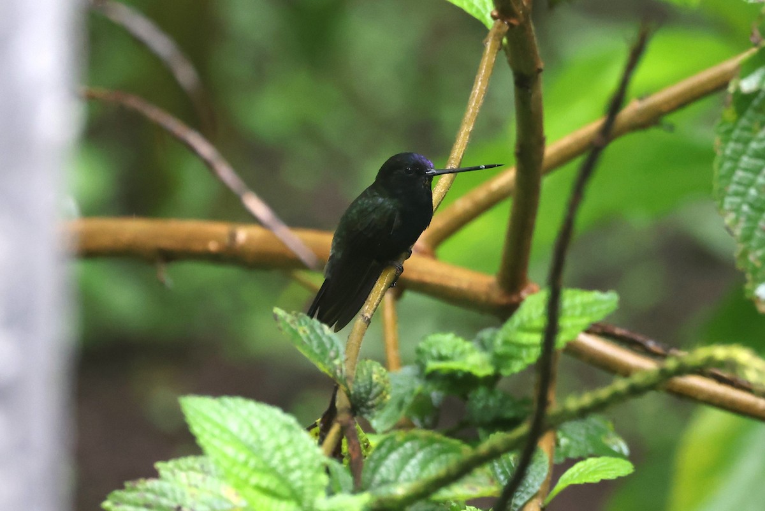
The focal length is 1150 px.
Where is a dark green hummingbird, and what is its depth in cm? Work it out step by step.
Location: (377, 235)
Edge pixels: (319, 319), (426, 158)
Span in the image = sqrt((426 - 319)^2 + (319 - 158)^2) = 193 px
True span: about 6.1 cm
Depth = focal length * true span / span in the image = 1150 * 6.1 / 193 = 36.3 cm
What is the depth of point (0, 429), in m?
0.288
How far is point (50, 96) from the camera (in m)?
0.308
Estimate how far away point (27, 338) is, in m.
0.297
